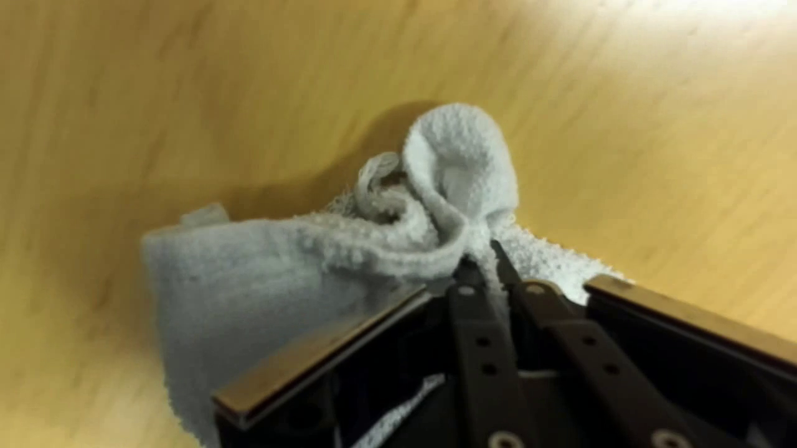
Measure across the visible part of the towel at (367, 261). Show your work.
Real span ≈ 12.9 cm
Opposite edges: (160, 343), (518, 202)
Apparent span = √((518 - 160)² + (343 - 202)²) = 385 px
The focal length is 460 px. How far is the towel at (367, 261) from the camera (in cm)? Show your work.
Distance = focal length × real span / apparent span = 460 × 12.9 / 385 = 15.4 cm
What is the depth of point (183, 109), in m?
0.16
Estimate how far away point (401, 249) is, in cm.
14.7
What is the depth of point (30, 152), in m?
0.16
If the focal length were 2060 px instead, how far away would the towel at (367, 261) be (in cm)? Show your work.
Distance = focal length × real span / apparent span = 2060 × 12.9 / 385 = 69.0 cm
